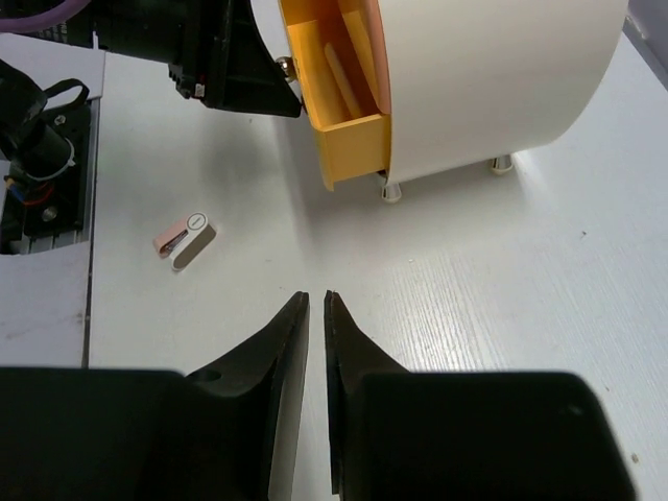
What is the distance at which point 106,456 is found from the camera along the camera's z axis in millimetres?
30

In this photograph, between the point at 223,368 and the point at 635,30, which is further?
the point at 635,30

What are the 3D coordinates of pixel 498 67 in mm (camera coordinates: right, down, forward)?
(112, -129, 276)

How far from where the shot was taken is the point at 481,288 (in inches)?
16.01

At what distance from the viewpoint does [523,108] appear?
1.018ft

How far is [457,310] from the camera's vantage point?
0.401 metres

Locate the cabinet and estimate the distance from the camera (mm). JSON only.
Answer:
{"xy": [492, 73], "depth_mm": 278}

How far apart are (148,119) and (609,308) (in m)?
0.589

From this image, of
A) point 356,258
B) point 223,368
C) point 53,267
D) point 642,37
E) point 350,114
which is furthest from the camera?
point 642,37

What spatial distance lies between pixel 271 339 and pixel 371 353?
0.080 feet

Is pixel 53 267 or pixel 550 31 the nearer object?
pixel 550 31

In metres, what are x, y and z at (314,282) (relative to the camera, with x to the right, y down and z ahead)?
(-0.021, 0.027, 0.429)

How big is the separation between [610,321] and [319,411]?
0.285 m

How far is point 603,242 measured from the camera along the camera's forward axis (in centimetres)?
41.1

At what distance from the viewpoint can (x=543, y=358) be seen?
1.228 ft

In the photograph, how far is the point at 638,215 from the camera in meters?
0.419

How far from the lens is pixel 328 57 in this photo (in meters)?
0.413

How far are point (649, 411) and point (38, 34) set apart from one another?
0.553 metres
